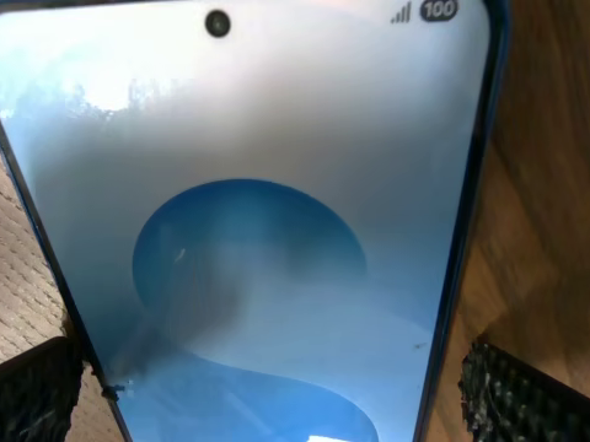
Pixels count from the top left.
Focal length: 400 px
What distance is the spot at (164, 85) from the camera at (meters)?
0.059 m

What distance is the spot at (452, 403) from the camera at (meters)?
0.107 m

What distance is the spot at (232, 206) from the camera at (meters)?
0.070 m

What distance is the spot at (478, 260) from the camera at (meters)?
0.084 m

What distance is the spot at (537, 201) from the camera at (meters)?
0.077 m

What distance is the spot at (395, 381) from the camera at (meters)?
0.093 m

